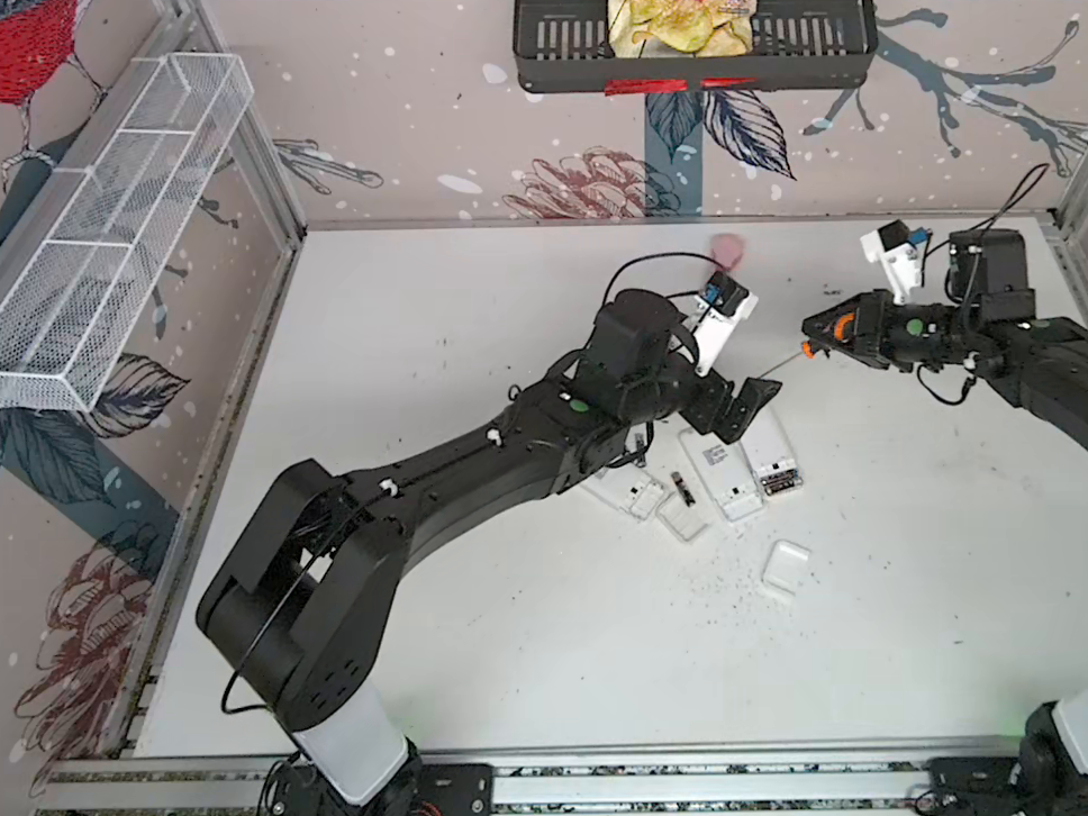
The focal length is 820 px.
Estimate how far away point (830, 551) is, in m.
0.904
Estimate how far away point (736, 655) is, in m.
0.841
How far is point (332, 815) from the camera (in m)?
0.685
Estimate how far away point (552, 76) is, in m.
0.938
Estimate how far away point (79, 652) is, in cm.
81.1
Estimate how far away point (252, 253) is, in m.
1.193
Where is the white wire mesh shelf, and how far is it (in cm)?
(54, 328), 72.0 cm
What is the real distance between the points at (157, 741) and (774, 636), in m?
0.619
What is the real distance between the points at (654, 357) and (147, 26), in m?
0.737
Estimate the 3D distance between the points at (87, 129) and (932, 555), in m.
0.994
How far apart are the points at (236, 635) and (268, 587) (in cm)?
2.9
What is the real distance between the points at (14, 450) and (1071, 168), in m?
1.341
